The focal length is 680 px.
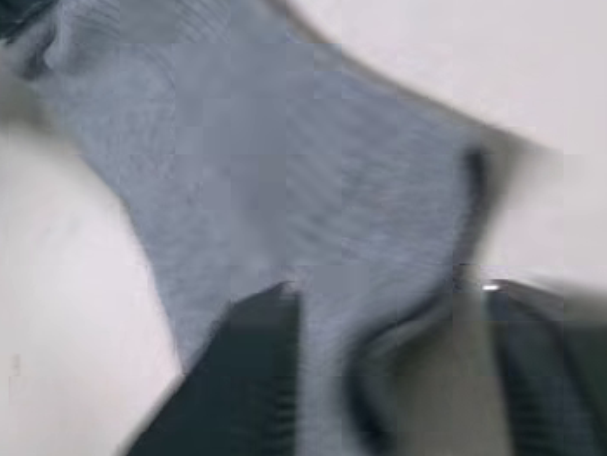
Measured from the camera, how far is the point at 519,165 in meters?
0.119

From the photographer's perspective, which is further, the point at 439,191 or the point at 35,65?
the point at 35,65

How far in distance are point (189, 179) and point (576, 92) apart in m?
0.102

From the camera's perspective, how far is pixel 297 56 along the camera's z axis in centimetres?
15.7

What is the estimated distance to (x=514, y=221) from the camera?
0.118 metres

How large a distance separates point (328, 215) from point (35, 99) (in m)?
0.177

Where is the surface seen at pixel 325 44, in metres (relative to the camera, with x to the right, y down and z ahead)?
(0.005, -0.044, 0.163)

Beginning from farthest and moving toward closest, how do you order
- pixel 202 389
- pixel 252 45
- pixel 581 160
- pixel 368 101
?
pixel 252 45 → pixel 368 101 → pixel 581 160 → pixel 202 389

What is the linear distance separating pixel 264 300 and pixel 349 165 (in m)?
0.053

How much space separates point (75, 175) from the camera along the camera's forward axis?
239mm

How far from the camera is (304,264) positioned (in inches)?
5.64

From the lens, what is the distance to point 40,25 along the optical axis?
0.715 ft

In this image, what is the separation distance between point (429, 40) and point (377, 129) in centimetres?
2.3

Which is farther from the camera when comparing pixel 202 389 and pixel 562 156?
pixel 562 156

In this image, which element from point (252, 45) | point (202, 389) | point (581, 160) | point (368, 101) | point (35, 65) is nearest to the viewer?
point (202, 389)

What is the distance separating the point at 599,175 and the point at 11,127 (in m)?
0.247

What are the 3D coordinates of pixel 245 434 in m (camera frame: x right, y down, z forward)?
(-0.006, 0.020, 0.066)

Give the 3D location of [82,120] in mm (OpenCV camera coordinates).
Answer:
(-70, -34, 219)

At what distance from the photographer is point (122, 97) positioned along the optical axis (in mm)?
205

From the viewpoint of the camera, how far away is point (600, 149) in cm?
11.1

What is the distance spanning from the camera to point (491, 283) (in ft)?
0.383

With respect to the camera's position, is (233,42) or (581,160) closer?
(581,160)
